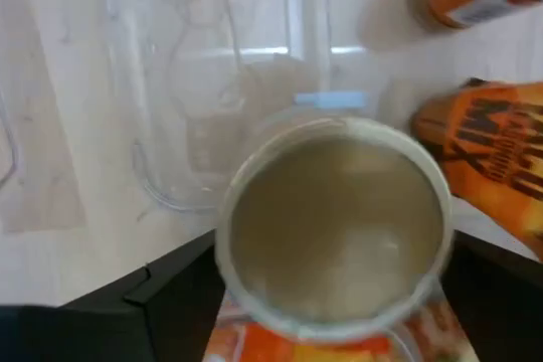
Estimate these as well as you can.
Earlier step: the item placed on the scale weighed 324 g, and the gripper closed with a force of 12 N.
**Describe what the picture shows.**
A black gripper is around a round, pale-rimmed object with a brownish top, above a light wooden surface with a clear plastic container and orange packaging nearby.

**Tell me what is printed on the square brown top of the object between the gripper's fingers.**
The brown top is round, not square, and no printing is visible on it.

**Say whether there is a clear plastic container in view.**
Yes, there is.

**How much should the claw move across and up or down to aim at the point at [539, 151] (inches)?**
right 2.9; up 1.0

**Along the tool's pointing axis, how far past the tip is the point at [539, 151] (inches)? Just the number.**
0.6

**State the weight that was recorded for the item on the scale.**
324 g

